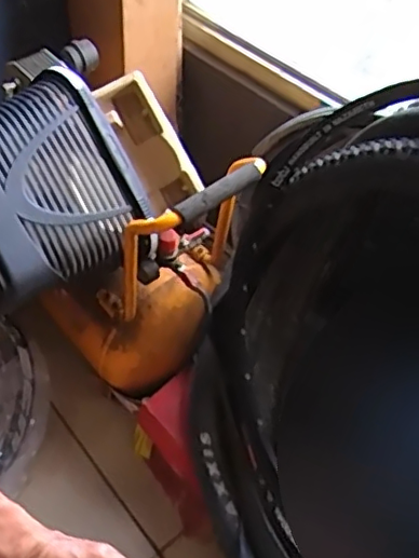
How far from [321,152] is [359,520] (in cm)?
58.4

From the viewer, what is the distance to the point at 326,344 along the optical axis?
1088 millimetres

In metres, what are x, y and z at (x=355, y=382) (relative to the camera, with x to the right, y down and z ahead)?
(0.228, 0.161, 1.060)

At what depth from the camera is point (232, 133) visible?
50.60 inches

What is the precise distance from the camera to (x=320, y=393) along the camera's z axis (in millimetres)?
1090

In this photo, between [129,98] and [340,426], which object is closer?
[129,98]

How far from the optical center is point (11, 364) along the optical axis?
1149mm

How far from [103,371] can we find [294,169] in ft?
1.776

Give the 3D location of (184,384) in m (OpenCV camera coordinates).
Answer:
(-0.049, 0.191, 1.195)

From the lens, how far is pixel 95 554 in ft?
1.630

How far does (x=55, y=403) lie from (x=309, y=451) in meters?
0.535

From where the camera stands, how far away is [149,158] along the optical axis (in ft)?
3.225

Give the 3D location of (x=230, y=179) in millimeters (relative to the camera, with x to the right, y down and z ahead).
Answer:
(28, -136, 873)

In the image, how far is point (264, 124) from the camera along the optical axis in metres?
1.222

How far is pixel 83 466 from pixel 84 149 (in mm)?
684

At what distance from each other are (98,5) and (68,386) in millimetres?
764

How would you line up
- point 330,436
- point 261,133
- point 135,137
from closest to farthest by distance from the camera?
point 135,137, point 330,436, point 261,133

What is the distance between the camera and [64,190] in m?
0.890

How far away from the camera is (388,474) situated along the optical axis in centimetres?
103.8

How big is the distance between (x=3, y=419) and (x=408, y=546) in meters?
0.688

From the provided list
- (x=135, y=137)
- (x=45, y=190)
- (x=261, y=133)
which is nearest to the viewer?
(x=45, y=190)

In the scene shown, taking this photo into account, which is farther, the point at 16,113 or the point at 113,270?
the point at 113,270
